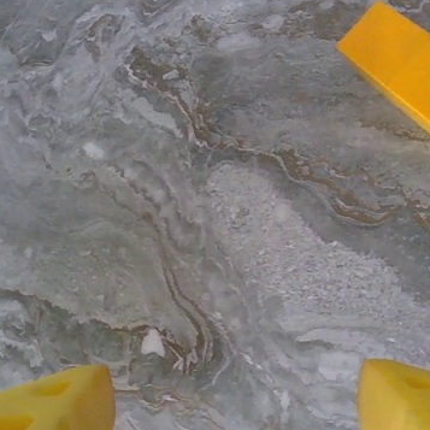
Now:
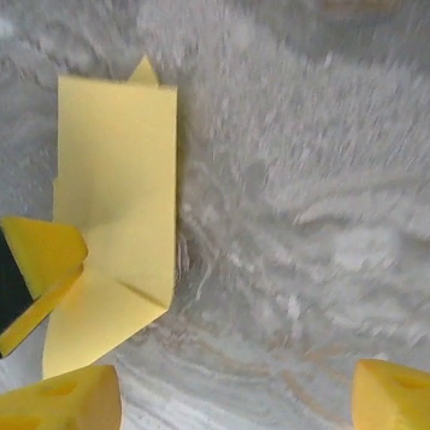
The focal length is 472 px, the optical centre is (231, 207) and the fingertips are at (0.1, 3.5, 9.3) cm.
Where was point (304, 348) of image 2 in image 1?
out of view
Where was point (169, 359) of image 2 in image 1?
[178, 428]
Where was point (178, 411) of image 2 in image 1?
out of view
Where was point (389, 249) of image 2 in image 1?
[355, 369]
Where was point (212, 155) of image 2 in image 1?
[245, 284]
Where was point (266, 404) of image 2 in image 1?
out of view
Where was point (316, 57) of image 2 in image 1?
[327, 239]
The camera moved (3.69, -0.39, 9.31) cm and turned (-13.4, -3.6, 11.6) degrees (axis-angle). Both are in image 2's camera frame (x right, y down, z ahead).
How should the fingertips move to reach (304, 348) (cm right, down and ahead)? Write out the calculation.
Match in image 1: out of view, so can't triangulate
Estimated depth ≈ 17.6 cm
Right of the camera = (x - centre x) × depth / focal length = (304 - 231) × 17.6 / 472 = 2.7 cm
Down from the camera = (y - centre y) × depth / focal length = (348 - 207) × 17.6 / 472 = 5.3 cm
From the fingertips = (right, down, depth) - fingertips = (2.7, 5.3, 17.6) - (0.1, 3.5, 9.3) = (2.6, 1.8, 8.3) cm
Between the fingers? no
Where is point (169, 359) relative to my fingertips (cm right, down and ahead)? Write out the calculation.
Match in image 1: (178, 428)
Lens distortion: small
With the camera's turn undone = (178, 428) rotated by (13.4, 3.6, -11.6) degrees = (242, 308)
Parallax in x = 242 - 169 = 73 px
Pixels from centre = 242 - 231 = 11 px
Depth = (focal length × move right - pixels from centre × move ahead) / parallax = (472 × 3.69 - 11 × 9.31) / 73 = (1741.68 - 102.41) / 73 = 1639.27 / 73 = 22.5 cm
Right of the camera = (x - centre x) × depth / focal length = (169 - 231) × 22.5 / 472 = -3.0 cm
Down from the camera = (y - centre y) × depth / focal length = (359 - 207) × 22.5 / 472 = 7.2 cm
From the fingertips = (right, down, depth) - fingertips = (-3.0, 7.2, 22.5) - (0.1, 3.5, 9.3) = (-3.1, 3.7, 13.2) cm
Between the fingers? no
